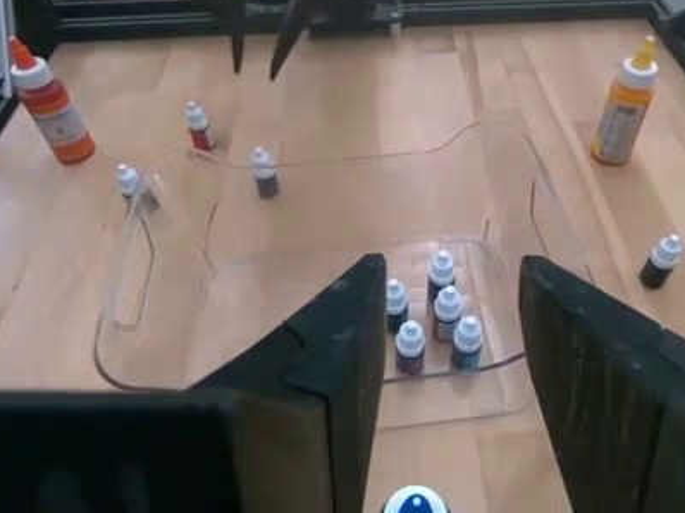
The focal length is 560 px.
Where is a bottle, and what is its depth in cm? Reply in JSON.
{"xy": [632, 88], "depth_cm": 45.4}
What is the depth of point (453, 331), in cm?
38.2
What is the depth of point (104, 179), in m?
0.501
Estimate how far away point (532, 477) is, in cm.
32.5
